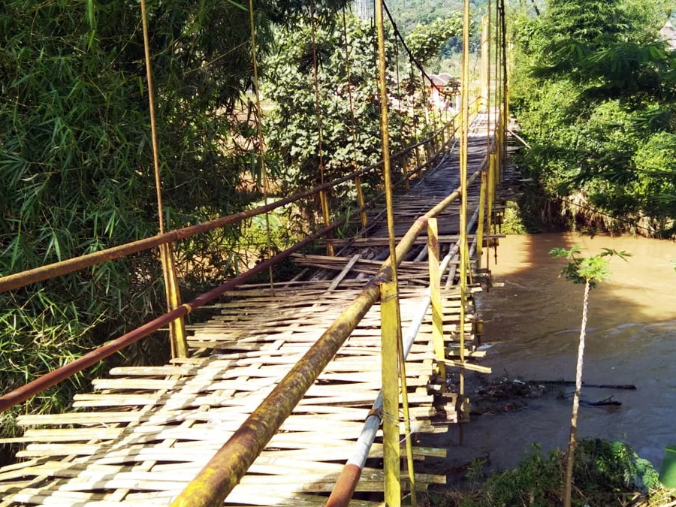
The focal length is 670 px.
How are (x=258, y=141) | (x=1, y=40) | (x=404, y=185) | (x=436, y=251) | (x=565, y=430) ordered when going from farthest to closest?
(x=404, y=185), (x=565, y=430), (x=258, y=141), (x=1, y=40), (x=436, y=251)

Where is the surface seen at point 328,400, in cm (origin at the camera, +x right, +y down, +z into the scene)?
(-3, 45, 204)

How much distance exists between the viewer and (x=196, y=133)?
11.7ft

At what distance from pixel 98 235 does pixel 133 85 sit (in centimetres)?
73

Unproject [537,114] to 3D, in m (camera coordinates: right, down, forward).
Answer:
(3.90, -2.71, 12.91)

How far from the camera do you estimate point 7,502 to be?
171 cm

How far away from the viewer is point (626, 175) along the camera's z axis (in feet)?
19.8

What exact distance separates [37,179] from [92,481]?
1.54 metres

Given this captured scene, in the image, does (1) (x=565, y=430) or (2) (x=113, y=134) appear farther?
(1) (x=565, y=430)

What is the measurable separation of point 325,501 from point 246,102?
3.38 m

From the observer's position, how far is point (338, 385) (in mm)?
2159

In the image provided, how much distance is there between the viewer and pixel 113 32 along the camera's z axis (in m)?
3.17

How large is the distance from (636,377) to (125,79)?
5761mm

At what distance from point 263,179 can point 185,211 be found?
1.48ft

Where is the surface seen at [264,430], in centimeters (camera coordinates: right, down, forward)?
(-7, 18, 67)

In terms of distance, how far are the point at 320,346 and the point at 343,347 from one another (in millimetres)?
1635

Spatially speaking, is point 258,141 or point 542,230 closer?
point 258,141

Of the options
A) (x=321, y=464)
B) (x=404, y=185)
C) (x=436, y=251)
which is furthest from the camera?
(x=404, y=185)

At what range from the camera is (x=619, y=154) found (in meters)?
6.23

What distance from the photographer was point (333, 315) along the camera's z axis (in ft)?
9.46

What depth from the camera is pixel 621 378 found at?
21.8ft

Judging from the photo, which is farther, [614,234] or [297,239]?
[614,234]

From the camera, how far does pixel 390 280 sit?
115cm
